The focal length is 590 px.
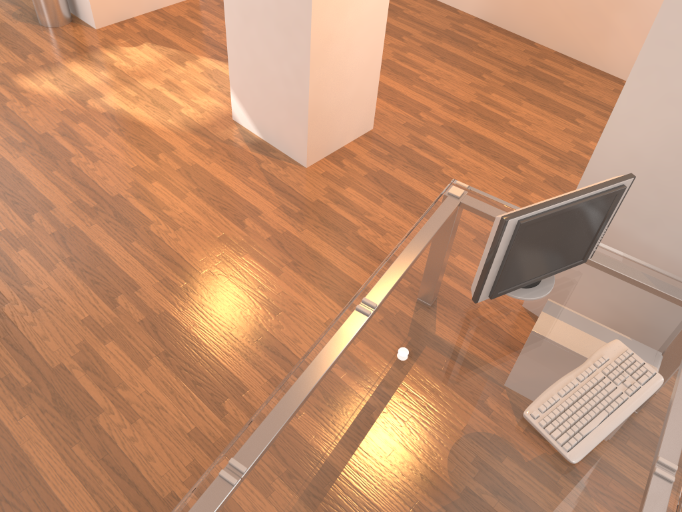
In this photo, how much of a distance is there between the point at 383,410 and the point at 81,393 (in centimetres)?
146

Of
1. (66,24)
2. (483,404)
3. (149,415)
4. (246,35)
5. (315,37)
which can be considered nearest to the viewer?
(483,404)

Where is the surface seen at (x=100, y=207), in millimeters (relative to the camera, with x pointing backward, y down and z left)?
(-3273, -268, 1330)

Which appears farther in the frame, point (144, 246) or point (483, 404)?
point (144, 246)

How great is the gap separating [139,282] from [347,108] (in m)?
1.62

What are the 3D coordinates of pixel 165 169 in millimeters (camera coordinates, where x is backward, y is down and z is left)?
(-3536, -516, 1051)

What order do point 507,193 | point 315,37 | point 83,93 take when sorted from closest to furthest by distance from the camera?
1. point 315,37
2. point 507,193
3. point 83,93

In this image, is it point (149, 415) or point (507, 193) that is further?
point (507, 193)

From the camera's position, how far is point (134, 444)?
92.7 inches

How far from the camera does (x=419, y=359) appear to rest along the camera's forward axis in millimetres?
1831

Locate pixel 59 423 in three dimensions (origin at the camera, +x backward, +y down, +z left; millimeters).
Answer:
(-2393, 679, 1140)

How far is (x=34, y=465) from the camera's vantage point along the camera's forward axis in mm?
2270

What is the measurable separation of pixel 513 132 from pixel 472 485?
3.01 metres

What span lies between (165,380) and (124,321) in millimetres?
392

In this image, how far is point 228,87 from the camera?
13.8ft

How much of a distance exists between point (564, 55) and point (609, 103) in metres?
0.73

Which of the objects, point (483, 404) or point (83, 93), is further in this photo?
point (83, 93)

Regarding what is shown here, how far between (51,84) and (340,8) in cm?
223

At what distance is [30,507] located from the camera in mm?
2165

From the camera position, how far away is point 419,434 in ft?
5.44

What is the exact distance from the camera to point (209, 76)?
4292 mm

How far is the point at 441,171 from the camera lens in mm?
3710

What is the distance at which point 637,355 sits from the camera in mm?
1863
